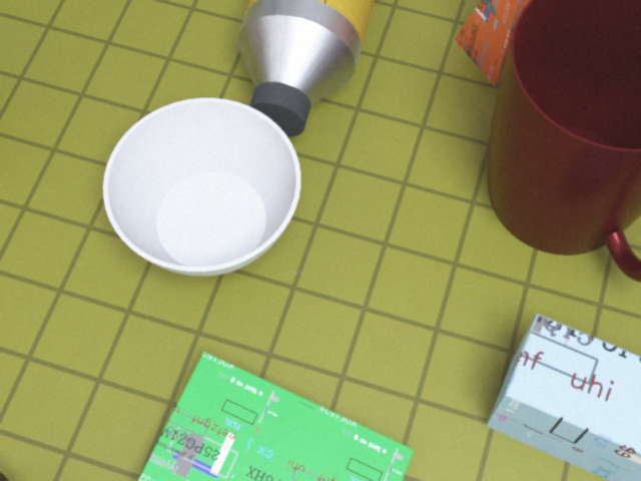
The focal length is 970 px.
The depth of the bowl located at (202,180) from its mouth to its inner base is 41 mm.
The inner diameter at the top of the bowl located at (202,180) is 89 mm.
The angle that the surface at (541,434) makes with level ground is 90 deg.
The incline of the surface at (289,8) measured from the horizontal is 7 deg.
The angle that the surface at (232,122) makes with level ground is 71 deg.
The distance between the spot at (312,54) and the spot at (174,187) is 99 mm.
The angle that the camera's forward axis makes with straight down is 25 deg.
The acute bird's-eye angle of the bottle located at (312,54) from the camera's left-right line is 76 deg.
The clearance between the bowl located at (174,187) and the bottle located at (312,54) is 6 mm.
